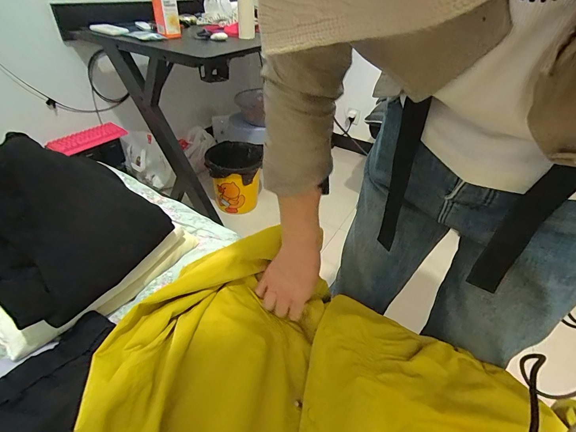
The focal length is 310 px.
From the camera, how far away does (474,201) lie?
364 millimetres

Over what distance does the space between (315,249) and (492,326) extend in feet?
0.935

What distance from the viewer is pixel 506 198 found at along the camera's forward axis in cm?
33.1

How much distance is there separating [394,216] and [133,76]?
42.69 inches

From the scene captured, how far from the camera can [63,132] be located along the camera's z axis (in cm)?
122.3

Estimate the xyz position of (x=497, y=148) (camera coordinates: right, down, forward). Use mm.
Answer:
(207, -67, 304)

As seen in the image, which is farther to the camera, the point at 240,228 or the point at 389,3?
the point at 240,228

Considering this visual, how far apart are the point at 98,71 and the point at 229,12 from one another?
0.622m

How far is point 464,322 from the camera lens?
1.574 feet

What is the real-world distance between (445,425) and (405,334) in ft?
0.407

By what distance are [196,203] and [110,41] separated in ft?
2.260

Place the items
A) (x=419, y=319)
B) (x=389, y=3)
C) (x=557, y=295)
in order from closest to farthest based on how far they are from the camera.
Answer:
(x=389, y=3)
(x=557, y=295)
(x=419, y=319)

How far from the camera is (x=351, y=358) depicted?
16.99 inches

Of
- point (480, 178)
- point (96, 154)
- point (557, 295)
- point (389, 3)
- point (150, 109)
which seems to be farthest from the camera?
point (96, 154)

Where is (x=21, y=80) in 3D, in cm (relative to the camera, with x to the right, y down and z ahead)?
(-93.5, -47.5, 108.2)

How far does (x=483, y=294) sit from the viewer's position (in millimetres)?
449

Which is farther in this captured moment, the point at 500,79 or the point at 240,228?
the point at 240,228

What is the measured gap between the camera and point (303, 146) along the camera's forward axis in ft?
1.213

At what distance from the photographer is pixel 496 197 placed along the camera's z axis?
34.0cm

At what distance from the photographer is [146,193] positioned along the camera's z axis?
69.1 centimetres

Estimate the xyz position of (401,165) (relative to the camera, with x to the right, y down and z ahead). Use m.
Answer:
(0.145, -0.065, 0.392)

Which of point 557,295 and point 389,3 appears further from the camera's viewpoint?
point 557,295

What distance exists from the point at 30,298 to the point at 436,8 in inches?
19.86
